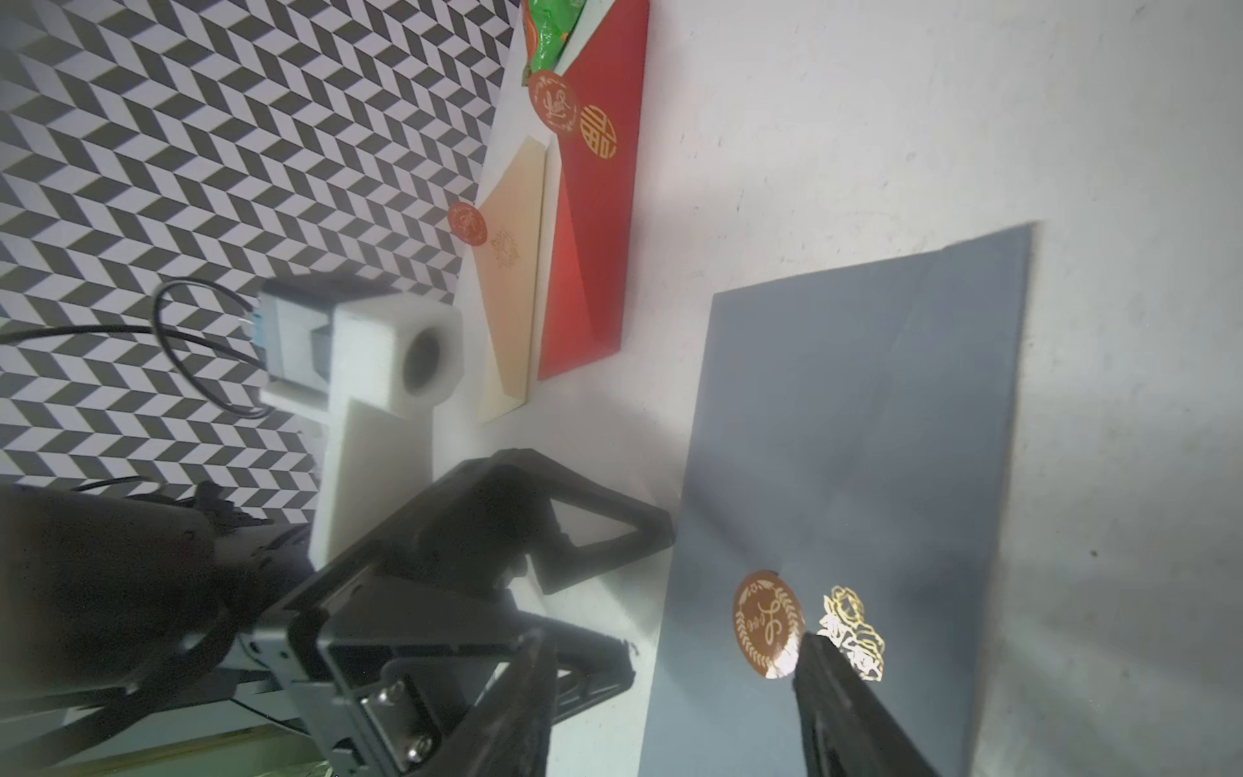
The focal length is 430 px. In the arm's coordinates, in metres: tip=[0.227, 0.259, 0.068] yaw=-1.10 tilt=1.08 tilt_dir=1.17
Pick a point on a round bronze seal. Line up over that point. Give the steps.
Round bronze seal: pixel (766, 608)
Spot straight below the gripper: (802, 624)
Error right in the picture ≈ -0.012 m
Error up in the picture ≈ 0.003 m
Picture right, in the arm's axes = (cos(yaw), sin(yaw)) = (cos(-1.10), sin(-1.10)) = (0.454, -0.891)
Picture up, in the arm's axes = (-sin(yaw), cos(yaw)) = (0.891, 0.454)
Move = error right × picture right + error up × picture up = -0.012 × (0.454, -0.891) + 0.003 × (0.891, 0.454) = (-0.003, 0.012) m
Goal = tip + move = (0.227, 0.259) + (-0.003, 0.012) = (0.224, 0.271) m
Distance to move = √((-0.003)² + 0.012²) = 0.012 m
Lined up already (within 0.02 m)? 0.012 < 0.02, so yes
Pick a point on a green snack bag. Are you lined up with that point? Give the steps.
Green snack bag: pixel (550, 36)
Spot straight below the gripper: (802, 624)
Error right in the picture ≈ -0.184 m
Error up in the picture ≈ 0.403 m
Picture right, in the arm's axes = (cos(yaw), sin(yaw)) = (cos(-1.10), sin(-1.10)) = (0.454, -0.891)
Picture up, in the arm's axes = (-sin(yaw), cos(yaw)) = (0.891, 0.454)
Move = error right × picture right + error up × picture up = -0.184 × (0.454, -0.891) + 0.403 × (0.891, 0.454) = (0.276, 0.347) m
Goal = tip + move = (0.227, 0.259) + (0.276, 0.347) = (0.503, 0.606) m
Distance to move = √(0.276² + 0.347²) = 0.443 m
Lined up (within 0.02 m)? 0.443 ≥ 0.02, so no
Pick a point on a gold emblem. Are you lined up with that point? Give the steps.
Gold emblem: pixel (848, 629)
Spot straight below the gripper: (802, 624)
Error right in the picture ≈ 0.015 m
Error up in the picture ≈ 0.000 m
Picture right, in the arm's axes = (cos(yaw), sin(yaw)) = (cos(-1.10), sin(-1.10)) = (0.454, -0.891)
Picture up, in the arm's axes = (-sin(yaw), cos(yaw)) = (0.891, 0.454)
Move = error right × picture right + error up × picture up = 0.015 × (0.454, -0.891) + 0.000 × (0.891, 0.454) = (0.007, -0.013) m
Goal = tip + move = (0.227, 0.259) + (0.007, -0.013) = (0.234, 0.246) m
Distance to move = √(0.007² + (-0.013)²) = 0.015 m
Lined up (within 0.02 m)? 0.015 < 0.02, so yes
